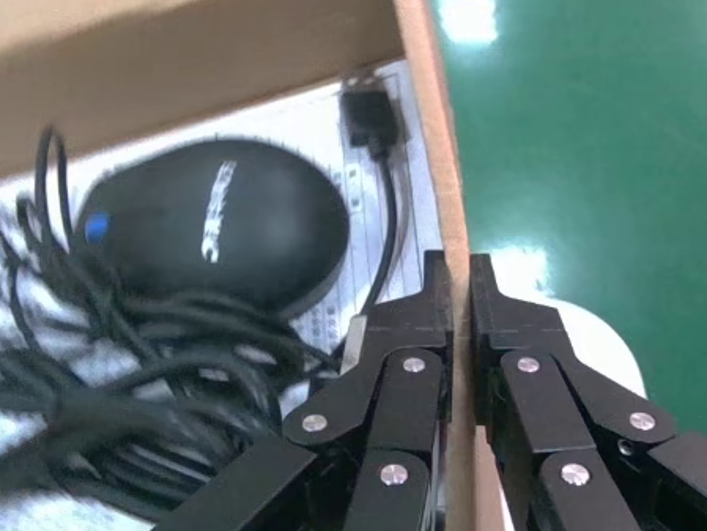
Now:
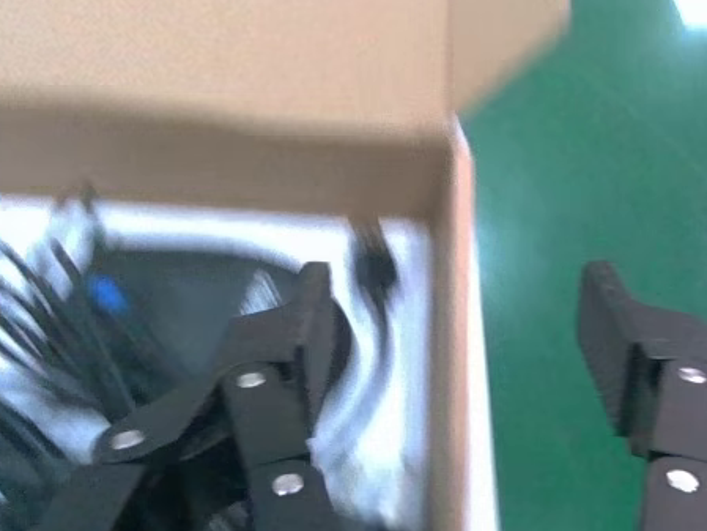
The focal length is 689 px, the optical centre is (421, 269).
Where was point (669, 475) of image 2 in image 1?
on the gripper
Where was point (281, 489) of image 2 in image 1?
on the gripper
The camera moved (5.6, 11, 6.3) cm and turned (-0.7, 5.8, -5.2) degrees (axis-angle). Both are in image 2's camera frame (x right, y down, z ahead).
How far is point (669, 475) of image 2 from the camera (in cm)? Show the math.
In image 1: it moves with the camera, so can't triangulate
Depth by eye ~ 8.9 cm
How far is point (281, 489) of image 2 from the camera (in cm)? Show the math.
In image 1: it moves with the camera, so can't triangulate
Depth by eye ~ 8.9 cm
